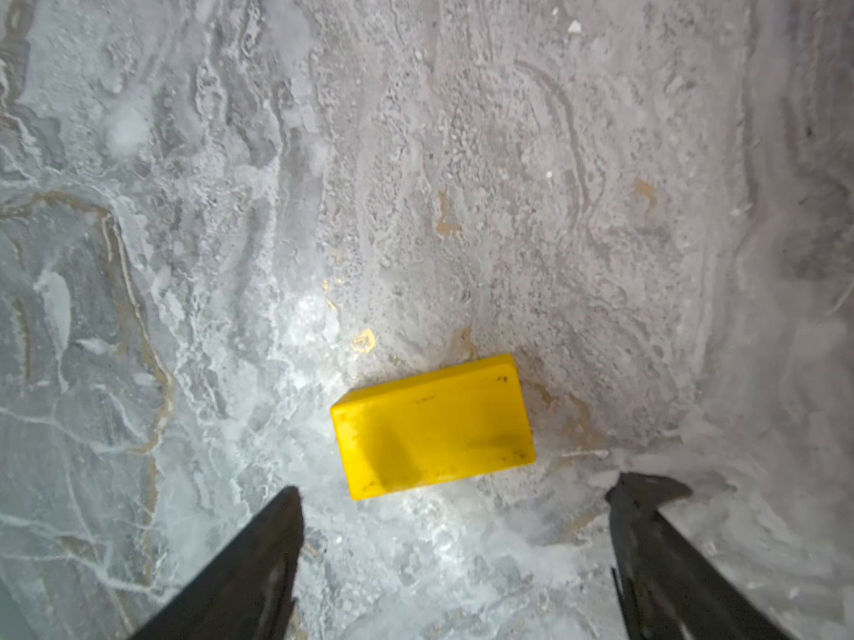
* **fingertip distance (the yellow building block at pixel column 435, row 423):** 2.7 cm.
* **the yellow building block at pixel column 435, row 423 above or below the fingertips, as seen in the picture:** Above.
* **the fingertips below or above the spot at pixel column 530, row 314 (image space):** Below.
